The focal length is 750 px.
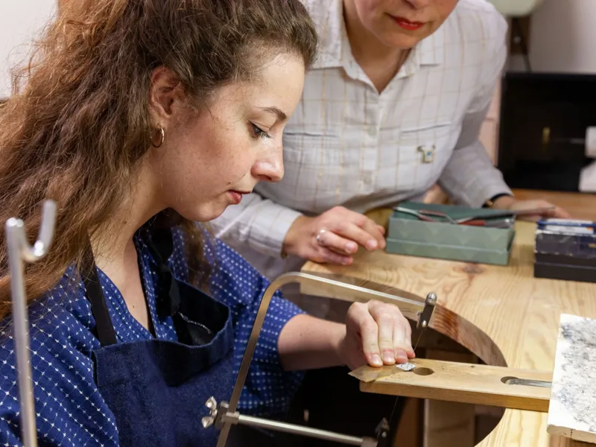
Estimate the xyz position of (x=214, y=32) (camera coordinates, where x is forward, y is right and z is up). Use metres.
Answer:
(0.92, -0.10, 0.24)

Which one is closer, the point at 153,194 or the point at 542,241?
the point at 153,194

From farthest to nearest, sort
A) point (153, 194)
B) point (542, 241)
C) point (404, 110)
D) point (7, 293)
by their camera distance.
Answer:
point (404, 110) → point (542, 241) → point (153, 194) → point (7, 293)

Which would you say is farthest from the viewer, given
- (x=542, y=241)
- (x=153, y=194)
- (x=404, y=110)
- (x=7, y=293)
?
(x=404, y=110)

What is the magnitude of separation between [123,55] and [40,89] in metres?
0.12

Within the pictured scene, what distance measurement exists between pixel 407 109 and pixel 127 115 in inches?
33.2

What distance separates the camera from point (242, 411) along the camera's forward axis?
1280 mm

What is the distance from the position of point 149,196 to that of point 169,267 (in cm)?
25

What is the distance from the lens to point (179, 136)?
3.10ft

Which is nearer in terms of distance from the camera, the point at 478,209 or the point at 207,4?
the point at 207,4

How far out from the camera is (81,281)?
0.93 meters

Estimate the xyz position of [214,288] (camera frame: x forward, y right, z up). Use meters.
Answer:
(1.30, -0.15, -0.11)

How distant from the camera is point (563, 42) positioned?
113 inches

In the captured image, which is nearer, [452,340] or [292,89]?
[292,89]

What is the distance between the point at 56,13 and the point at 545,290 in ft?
2.90

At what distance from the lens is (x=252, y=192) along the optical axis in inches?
62.9

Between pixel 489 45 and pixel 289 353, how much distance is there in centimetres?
86

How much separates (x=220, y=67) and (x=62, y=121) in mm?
203

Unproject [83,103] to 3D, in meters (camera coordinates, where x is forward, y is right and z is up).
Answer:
(0.90, -0.26, 0.14)

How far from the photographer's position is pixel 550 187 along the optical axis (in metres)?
2.42

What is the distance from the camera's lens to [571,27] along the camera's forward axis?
9.32ft

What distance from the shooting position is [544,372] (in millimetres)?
948

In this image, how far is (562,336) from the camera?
2.97 ft
